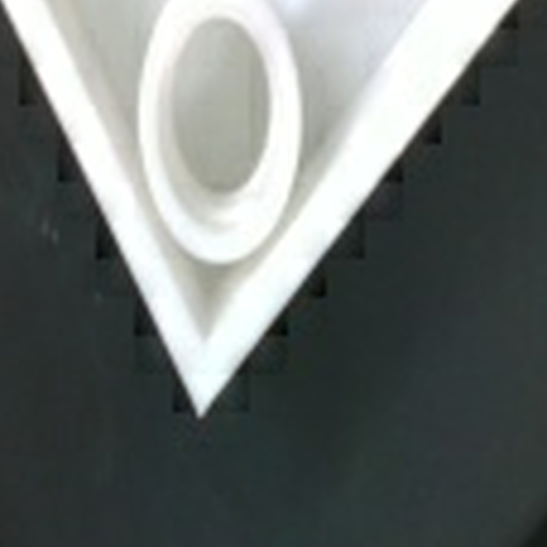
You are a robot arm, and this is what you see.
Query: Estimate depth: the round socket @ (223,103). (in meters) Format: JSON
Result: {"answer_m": 0.177}
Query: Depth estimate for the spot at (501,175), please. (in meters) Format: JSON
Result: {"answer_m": 0.184}
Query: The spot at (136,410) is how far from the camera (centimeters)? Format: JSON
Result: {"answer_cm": 18.6}
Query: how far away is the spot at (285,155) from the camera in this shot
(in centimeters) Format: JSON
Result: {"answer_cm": 15.0}
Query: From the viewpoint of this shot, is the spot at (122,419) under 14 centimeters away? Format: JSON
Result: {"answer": false}
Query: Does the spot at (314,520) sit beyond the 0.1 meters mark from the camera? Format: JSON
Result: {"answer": true}
